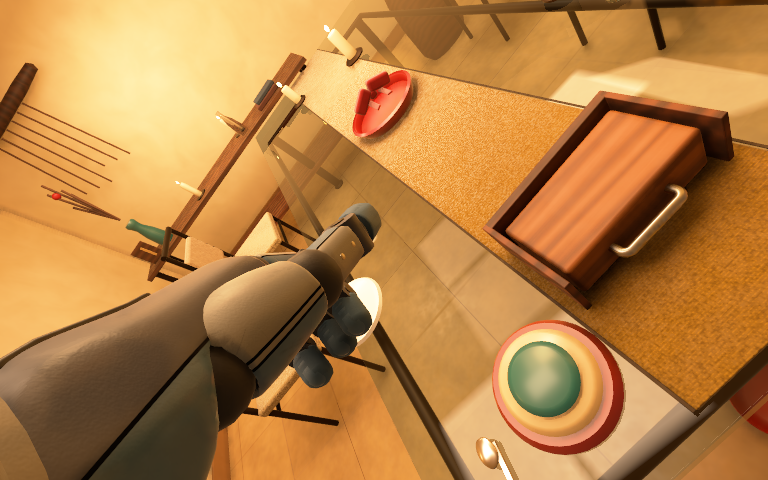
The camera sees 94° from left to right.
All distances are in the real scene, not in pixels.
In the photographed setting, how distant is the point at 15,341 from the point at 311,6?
3.284 meters

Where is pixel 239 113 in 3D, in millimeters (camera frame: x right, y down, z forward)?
(-1347, -1179, 3336)

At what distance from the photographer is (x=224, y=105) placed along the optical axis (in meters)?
3.256

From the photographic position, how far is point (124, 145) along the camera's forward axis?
3094 mm

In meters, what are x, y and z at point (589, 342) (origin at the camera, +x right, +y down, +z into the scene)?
(0.326, 0.163, 0.568)

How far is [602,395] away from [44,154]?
399.8cm

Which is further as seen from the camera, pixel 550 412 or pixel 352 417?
pixel 352 417

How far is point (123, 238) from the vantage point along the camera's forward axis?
3444mm

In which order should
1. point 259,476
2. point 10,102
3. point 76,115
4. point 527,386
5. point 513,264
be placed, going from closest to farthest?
1. point 527,386
2. point 513,264
3. point 259,476
4. point 10,102
5. point 76,115

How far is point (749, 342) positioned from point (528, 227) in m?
0.314

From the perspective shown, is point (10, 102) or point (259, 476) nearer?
point (259, 476)

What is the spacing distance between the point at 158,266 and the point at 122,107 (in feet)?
4.555

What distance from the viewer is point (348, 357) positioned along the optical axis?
168.4cm

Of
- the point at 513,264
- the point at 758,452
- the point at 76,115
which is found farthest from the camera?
the point at 76,115

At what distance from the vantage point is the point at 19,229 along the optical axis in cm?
292.0

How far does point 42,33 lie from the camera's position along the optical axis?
8.459 ft

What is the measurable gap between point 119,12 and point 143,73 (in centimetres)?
42.0

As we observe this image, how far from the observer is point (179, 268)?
380.6cm

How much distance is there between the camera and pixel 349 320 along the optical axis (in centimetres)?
15.1

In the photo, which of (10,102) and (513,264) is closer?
(513,264)

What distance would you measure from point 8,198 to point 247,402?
4214 millimetres

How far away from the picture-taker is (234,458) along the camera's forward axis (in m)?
2.435

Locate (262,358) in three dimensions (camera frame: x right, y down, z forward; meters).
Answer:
(-0.026, 0.025, 0.077)
